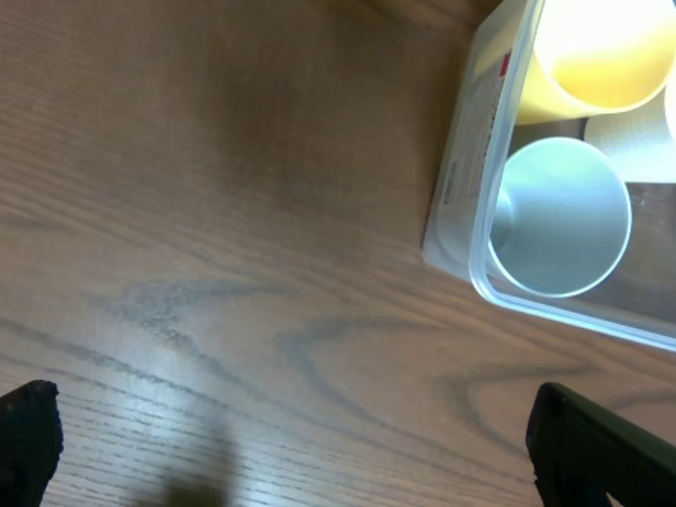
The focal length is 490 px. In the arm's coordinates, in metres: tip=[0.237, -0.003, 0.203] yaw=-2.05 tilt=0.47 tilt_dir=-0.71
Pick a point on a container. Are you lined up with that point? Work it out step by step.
Container: pixel (672, 303)
Going straight down, the gripper lands at: (246, 288)
Gap right in the image ≈ 0.291 m
Gap up in the image ≈ -0.012 m
Image right, in the arm's axes = (cos(yaw), sin(yaw)) = (cos(-2.05), sin(-2.05)) = (-0.461, -0.887)
Image up, in the arm's axes = (-sin(yaw), cos(yaw)) = (0.887, -0.461)
Move = gap right · image right + gap up · image up = 0.291 · (-0.461, -0.887) + (-0.012) · (0.887, -0.461) = (-0.145, -0.253) m
New position = tip + move = (0.237, -0.003) + (-0.145, -0.253) = (0.092, -0.256) m
Distance to move = √((-0.145)² + (-0.253)²) = 0.292 m
Lined up (within 0.02 m)? 0.292 ≥ 0.02, so no
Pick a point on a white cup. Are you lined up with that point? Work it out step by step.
White cup: pixel (564, 217)
Going straight down, the gripper lands at: (246, 288)
Gap right in the image ≈ 0.173 m
Gap up in the image ≈ 0.045 m
Image right, in the arm's axes = (cos(yaw), sin(yaw)) = (cos(-2.05), sin(-2.05)) = (-0.461, -0.887)
Image up, in the arm's axes = (-sin(yaw), cos(yaw)) = (0.887, -0.461)
Move = gap right · image right + gap up · image up = 0.173 · (-0.461, -0.887) + 0.045 · (0.887, -0.461) = (-0.040, -0.174) m
New position = tip + move = (0.237, -0.003) + (-0.040, -0.174) = (0.197, -0.177) m
Distance to move = √((-0.040)² + (-0.174)²) = 0.179 m
Lined up (within 0.02 m)? 0.179 ≥ 0.02, so no
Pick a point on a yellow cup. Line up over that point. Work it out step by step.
Yellow cup: pixel (608, 32)
Going straight down, the gripper lands at: (246, 288)
Gap right in the image ≈ 0.185 m
Gap up in the image ≈ 0.141 m
Image right, in the arm's axes = (cos(yaw), sin(yaw)) = (cos(-2.05), sin(-2.05)) = (-0.461, -0.887)
Image up, in the arm's axes = (-sin(yaw), cos(yaw)) = (0.887, -0.461)
Move = gap right · image right + gap up · image up = 0.185 · (-0.461, -0.887) + 0.141 · (0.887, -0.461) = (0.040, -0.229) m
New position = tip + move = (0.237, -0.003) + (0.040, -0.229) = (0.277, -0.232) m
Distance to move = √(0.040² + (-0.229)²) = 0.232 m
Lined up already (within 0.02 m)? 0.232 ≥ 0.02, so no
